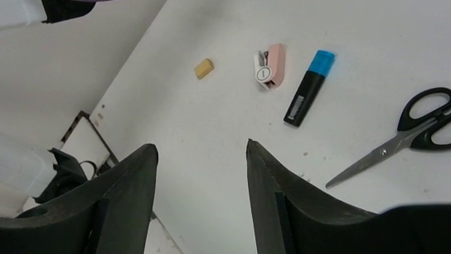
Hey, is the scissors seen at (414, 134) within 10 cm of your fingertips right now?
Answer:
no
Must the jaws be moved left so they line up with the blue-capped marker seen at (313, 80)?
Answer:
no
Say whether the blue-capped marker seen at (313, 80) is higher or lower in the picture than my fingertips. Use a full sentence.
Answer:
The blue-capped marker seen at (313, 80) is higher in the picture.
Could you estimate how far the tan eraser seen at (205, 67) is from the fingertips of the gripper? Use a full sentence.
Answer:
The gap from the gripper tips to the tan eraser seen at (205, 67) is around 42.7 cm.
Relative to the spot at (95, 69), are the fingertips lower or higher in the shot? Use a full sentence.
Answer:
The fingertips are lower in the shot.
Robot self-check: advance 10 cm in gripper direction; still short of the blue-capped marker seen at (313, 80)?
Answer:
yes
